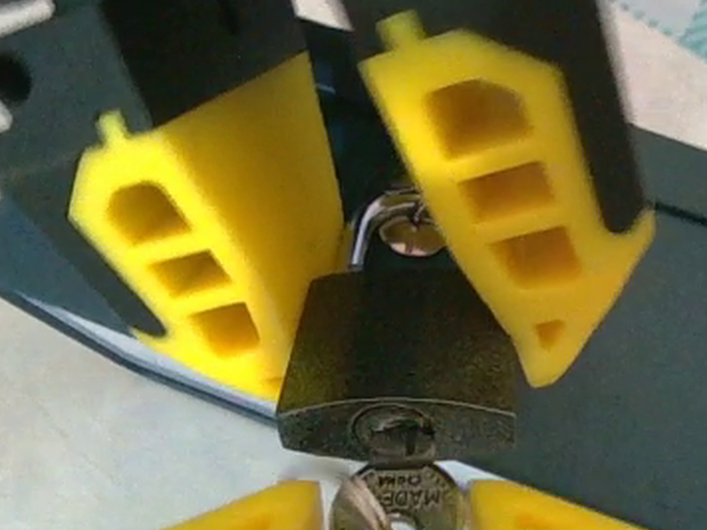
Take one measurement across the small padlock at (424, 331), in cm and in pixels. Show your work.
Real size ≈ 3.0 cm
Edges: (301, 312), (513, 345)
Size in pixels = √((513 - 301)² + (345 - 312)²) = 215 px
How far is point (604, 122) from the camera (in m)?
0.084
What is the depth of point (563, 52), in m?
0.079
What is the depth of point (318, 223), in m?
0.130
